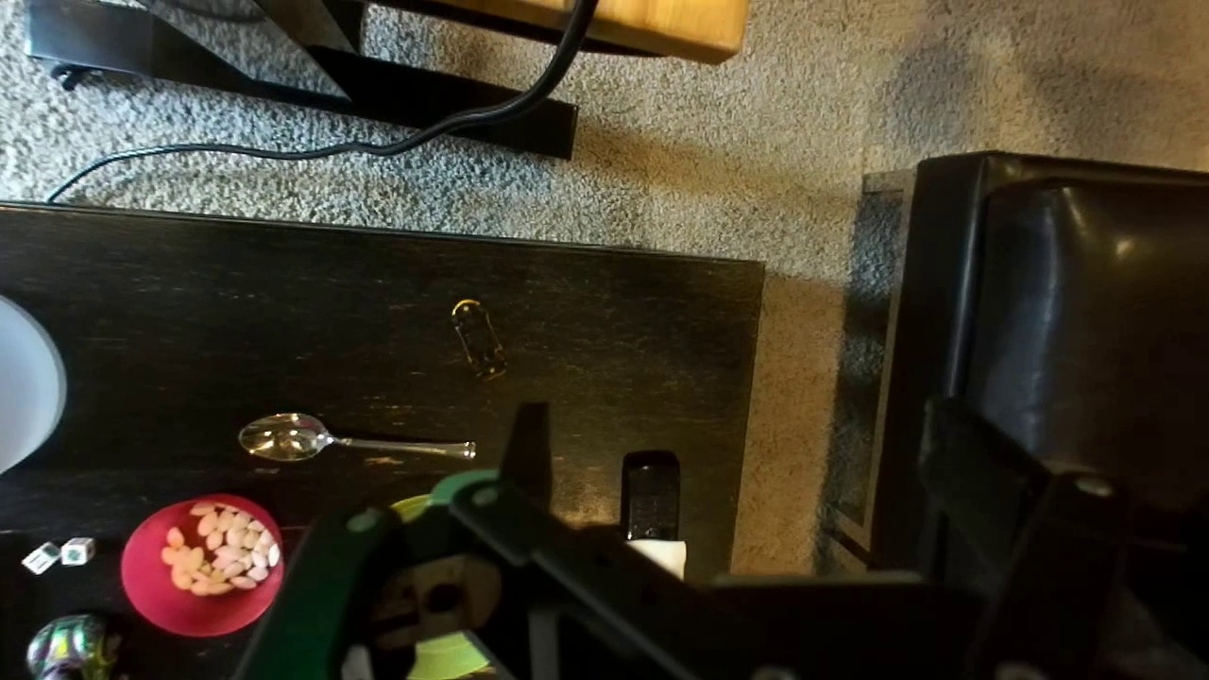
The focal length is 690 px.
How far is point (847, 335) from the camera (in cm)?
115.5
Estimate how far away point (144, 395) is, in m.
0.582
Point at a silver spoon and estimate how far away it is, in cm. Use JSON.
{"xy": [283, 437], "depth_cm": 60.3}
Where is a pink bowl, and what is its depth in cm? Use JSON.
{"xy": [195, 617], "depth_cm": 60.0}
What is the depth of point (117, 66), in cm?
78.8
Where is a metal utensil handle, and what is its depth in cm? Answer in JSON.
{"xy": [413, 447], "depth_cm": 63.3}
